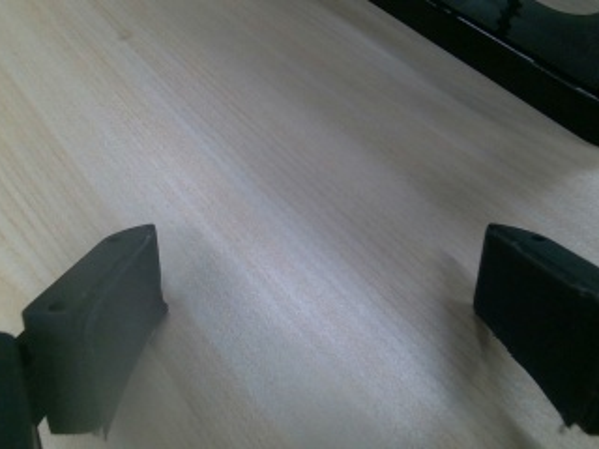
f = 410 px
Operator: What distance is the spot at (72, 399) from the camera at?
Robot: I'd estimate 61 mm.
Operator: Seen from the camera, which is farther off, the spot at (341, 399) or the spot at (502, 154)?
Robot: My answer is the spot at (502, 154).
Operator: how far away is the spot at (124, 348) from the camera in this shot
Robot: It's about 72 mm away.
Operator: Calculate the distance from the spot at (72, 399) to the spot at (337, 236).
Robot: About 73 mm, straight-line.
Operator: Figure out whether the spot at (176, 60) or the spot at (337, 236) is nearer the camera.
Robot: the spot at (337, 236)
